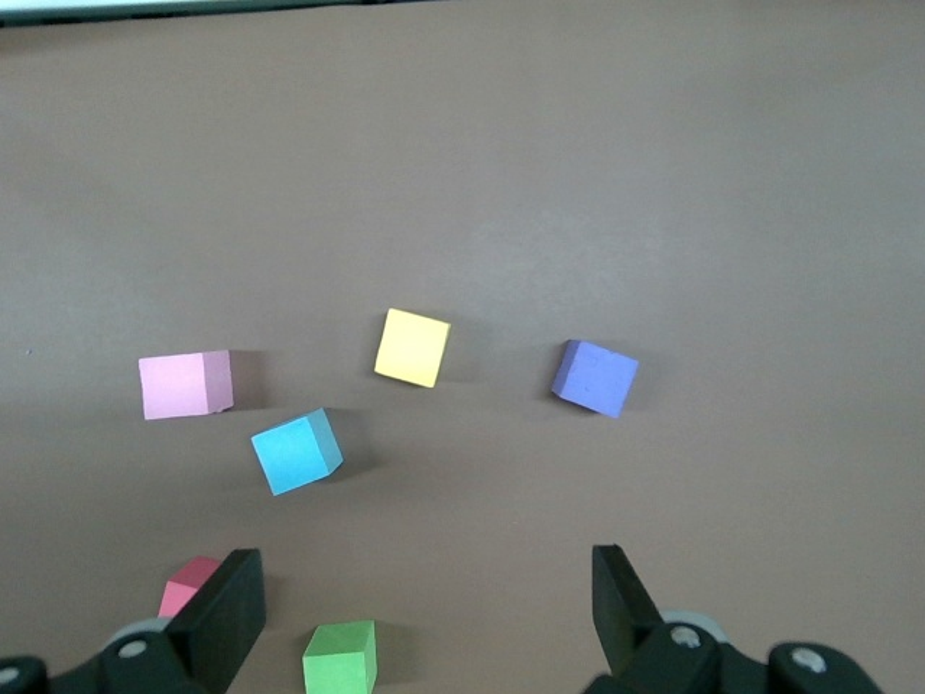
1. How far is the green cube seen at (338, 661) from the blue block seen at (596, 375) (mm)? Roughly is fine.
Approx. 370 mm
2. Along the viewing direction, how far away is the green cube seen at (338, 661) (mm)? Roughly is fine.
Approx. 536 mm
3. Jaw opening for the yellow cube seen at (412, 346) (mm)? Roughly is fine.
Approx. 58 mm
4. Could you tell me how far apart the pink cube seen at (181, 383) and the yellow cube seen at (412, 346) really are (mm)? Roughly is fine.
Approx. 219 mm
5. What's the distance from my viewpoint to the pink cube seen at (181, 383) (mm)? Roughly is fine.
Approx. 519 mm
